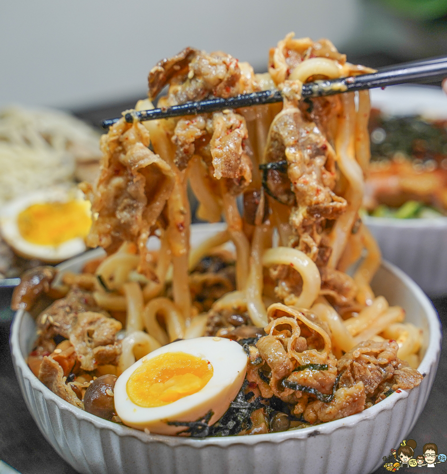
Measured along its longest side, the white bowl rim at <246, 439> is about 6.2 inches.
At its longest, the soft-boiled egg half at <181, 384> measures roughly 2.1 inches.
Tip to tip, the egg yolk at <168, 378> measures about 1.4 inches.
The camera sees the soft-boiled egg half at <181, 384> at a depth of 10.0 inches.
